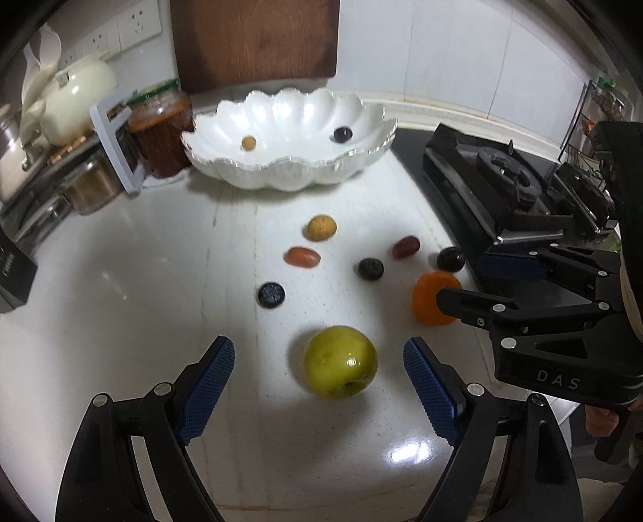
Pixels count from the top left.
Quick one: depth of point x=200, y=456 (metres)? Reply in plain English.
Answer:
The depth of point x=200, y=456 is 0.129 m.
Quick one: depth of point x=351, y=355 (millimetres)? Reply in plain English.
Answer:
From where the picture was taken, point x=351, y=355 is about 136 mm away.
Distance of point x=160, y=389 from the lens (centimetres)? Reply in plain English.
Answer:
The camera sees point x=160, y=389 at a depth of 6.8 cm.
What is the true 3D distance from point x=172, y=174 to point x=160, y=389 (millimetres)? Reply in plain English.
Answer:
Going straight from point x=172, y=174 to point x=160, y=389 covers 349 mm.
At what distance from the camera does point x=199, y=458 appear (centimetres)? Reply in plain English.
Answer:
In this image, the depth of point x=199, y=458 is roughly 12.8 cm.
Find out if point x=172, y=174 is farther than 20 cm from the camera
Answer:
Yes.
